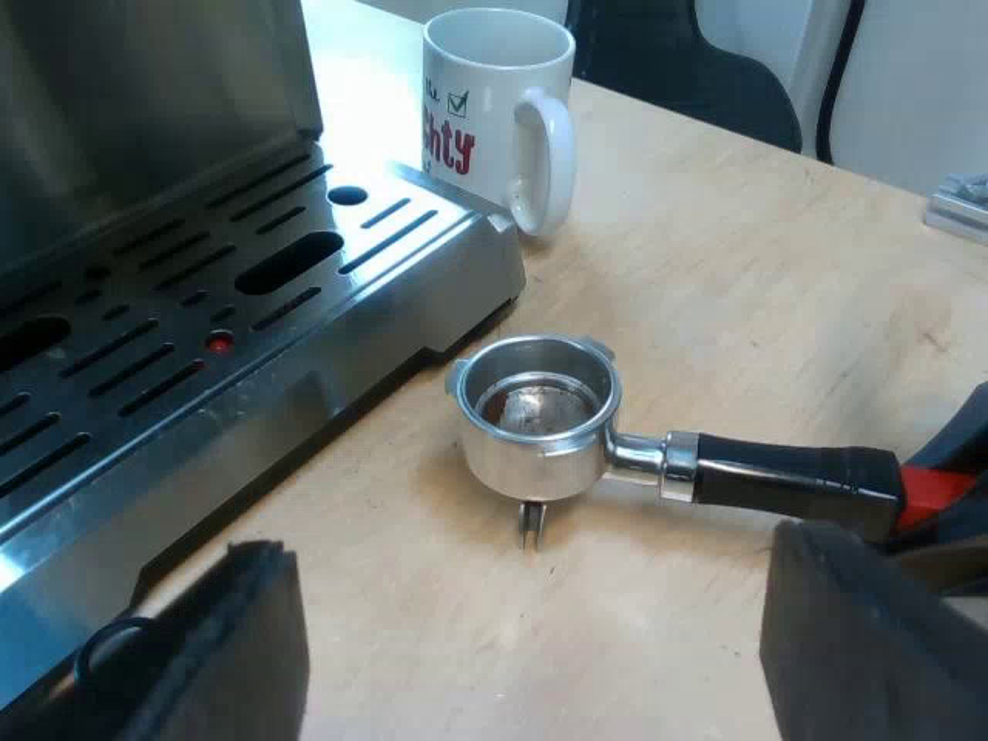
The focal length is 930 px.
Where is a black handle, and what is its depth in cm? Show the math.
Pixel: (788, 476)
Edges: (697, 474), (904, 498)
Size in pixels = √((904 - 697)² + (498 - 474)²) = 208 px
True size ≈ 6.8 cm
Distance from the camera = focal length · true size / size in pixels = 930 · 6.8 / 208 = 30.4 cm
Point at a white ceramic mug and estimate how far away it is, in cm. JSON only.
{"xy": [494, 108], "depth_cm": 48.1}
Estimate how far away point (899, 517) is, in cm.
32.3
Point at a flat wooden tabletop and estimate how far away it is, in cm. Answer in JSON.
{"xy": [741, 309], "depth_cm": 49.3}
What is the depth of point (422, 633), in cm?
33.1
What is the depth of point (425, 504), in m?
0.375
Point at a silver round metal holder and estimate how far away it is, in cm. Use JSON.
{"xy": [537, 417], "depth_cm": 34.4}
